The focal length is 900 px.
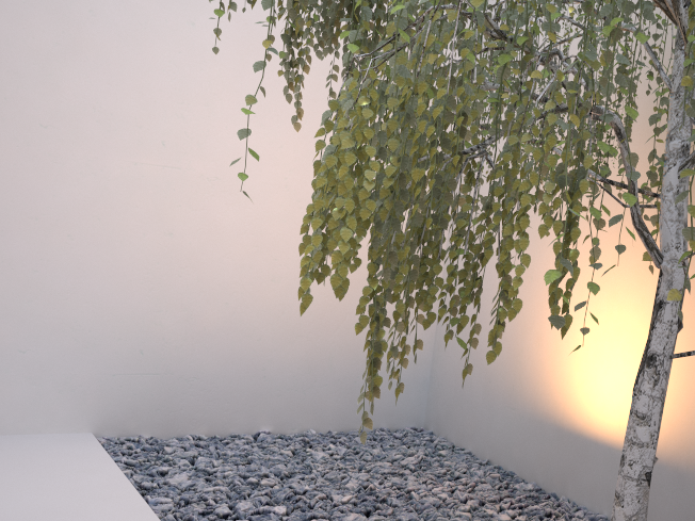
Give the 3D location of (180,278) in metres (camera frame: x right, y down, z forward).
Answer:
(-0.67, 0.09, 4.34)

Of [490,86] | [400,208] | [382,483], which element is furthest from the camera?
[382,483]

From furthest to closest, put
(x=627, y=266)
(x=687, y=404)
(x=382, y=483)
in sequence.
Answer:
(x=382, y=483) → (x=627, y=266) → (x=687, y=404)

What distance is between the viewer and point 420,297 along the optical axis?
1859 millimetres

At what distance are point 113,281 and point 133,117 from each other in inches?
26.4

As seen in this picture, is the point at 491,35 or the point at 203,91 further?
the point at 203,91

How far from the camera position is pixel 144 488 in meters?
3.59

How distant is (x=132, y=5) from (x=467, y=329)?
1932mm

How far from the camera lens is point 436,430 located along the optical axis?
4682mm

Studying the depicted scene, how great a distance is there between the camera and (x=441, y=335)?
4.73 meters

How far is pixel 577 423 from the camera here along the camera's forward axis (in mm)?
3572

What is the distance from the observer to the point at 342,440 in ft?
14.5

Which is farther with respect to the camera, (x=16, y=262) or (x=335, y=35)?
(x=16, y=262)

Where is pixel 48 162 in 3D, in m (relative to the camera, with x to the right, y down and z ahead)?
(-1.09, -0.36, 4.14)

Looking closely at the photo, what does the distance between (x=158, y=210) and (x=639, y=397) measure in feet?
8.20

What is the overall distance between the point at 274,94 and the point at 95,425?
62.2 inches

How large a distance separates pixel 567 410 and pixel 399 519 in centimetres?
83

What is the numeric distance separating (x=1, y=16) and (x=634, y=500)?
3.02m

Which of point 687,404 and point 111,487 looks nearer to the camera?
point 687,404

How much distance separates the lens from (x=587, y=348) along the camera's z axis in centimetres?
356

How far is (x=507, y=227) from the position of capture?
1.56 m

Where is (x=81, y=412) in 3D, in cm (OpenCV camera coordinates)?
(-102, 64, 425)

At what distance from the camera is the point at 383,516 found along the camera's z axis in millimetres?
3313
